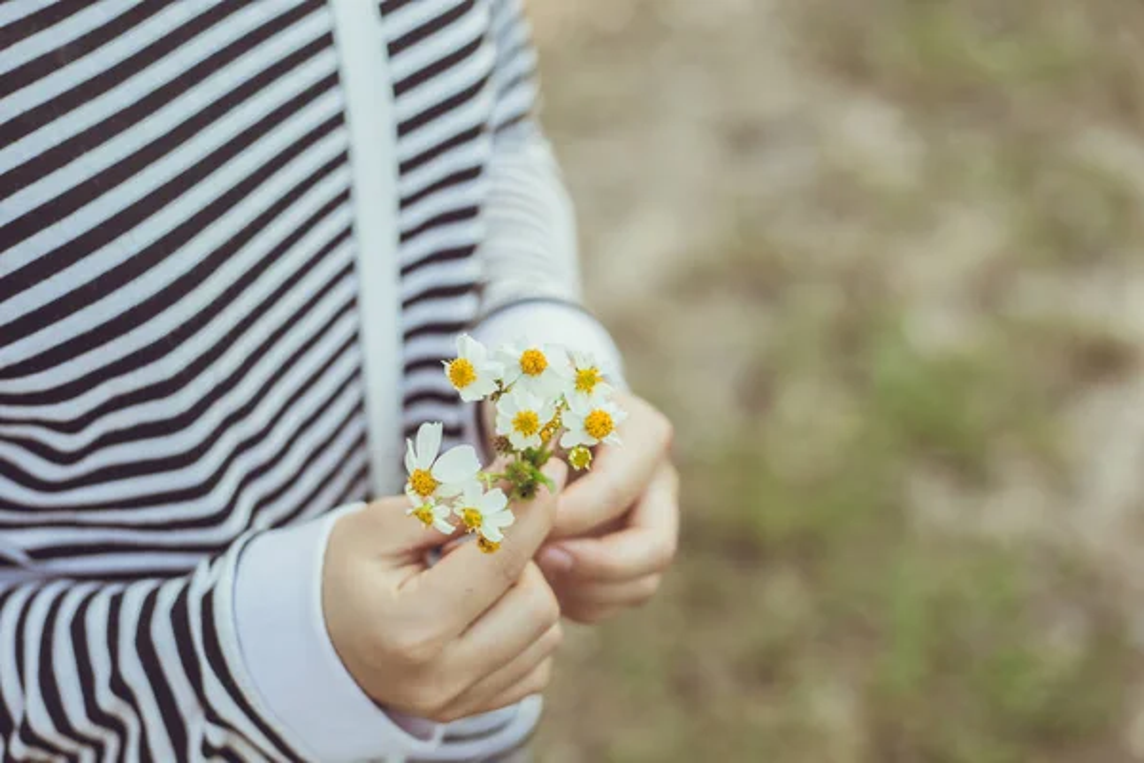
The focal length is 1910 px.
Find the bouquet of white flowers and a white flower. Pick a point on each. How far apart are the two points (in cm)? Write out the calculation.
Bouquet of white flowers: at (523, 430), depth ≈ 62.4 cm
White flower: at (437, 468), depth ≈ 61.9 cm
Offset across the image ≈ 3.0 cm
Depth offset = 62.4 - 61.9 = 0.5 cm
Total distance = √(offset across the image² + depth offset²) = √(3.0² + 0.5²) = 3.0 cm
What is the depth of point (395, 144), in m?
0.715
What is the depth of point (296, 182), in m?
0.692
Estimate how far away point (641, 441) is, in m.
0.760
